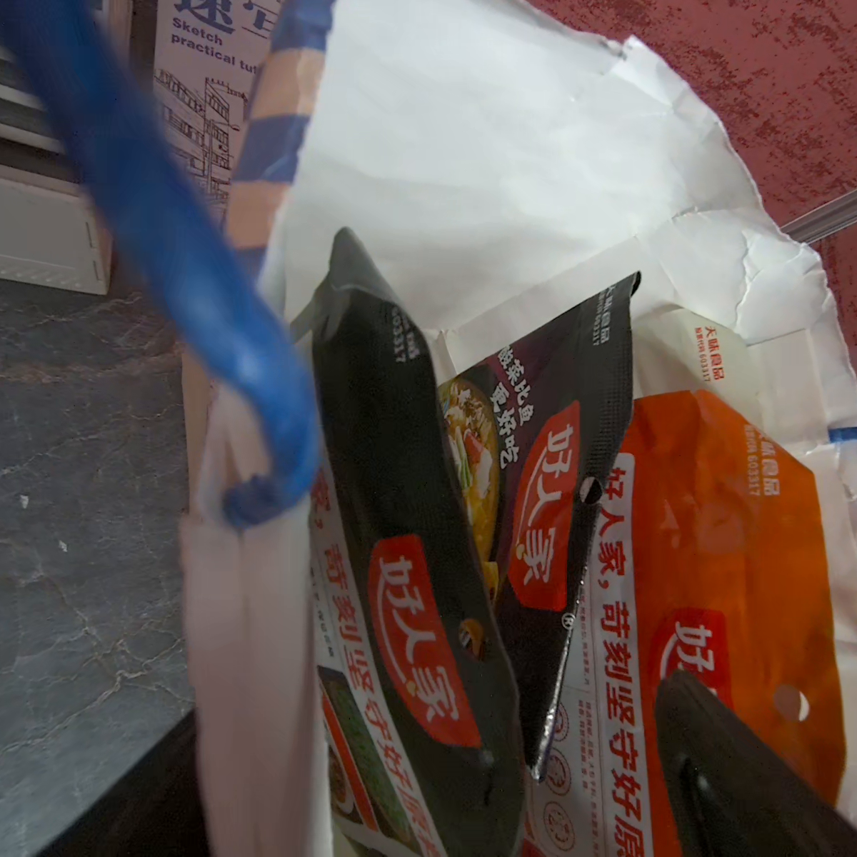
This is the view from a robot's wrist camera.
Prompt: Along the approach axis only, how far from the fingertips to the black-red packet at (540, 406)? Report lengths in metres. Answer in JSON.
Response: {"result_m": 0.123}

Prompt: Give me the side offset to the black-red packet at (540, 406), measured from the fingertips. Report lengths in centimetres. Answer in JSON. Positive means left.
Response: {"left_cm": -3.5}

